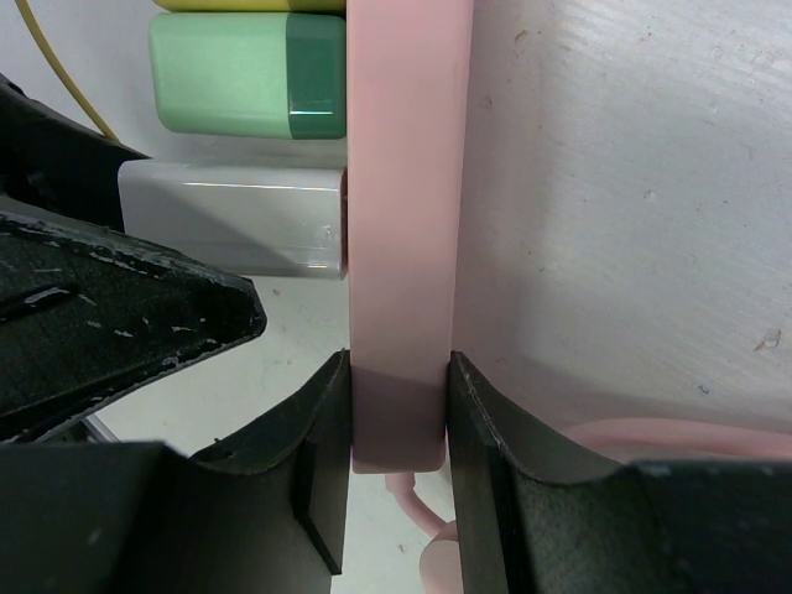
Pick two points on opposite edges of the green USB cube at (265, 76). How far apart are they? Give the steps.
Real span ≈ 4.3 cm
Edges: (154, 76), (344, 76)
Apparent span = 344 − 154 = 190 px
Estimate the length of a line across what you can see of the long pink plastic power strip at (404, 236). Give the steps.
Real span ≈ 2.6 cm
Edges: (348, 236), (457, 236)
Apparent span = 457 − 348 = 109 px
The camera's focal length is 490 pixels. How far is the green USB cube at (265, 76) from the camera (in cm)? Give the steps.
Depth = focal length × real span ÷ apparent span = 490 × 4.3 ÷ 190 = 11.1 cm
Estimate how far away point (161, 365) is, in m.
0.096
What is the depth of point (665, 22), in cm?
11.2
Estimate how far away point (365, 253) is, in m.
0.117
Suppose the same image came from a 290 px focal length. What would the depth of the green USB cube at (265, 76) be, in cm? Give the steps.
Depth = focal length × real span ÷ apparent span = 290 × 4.3 ÷ 190 = 6.6 cm
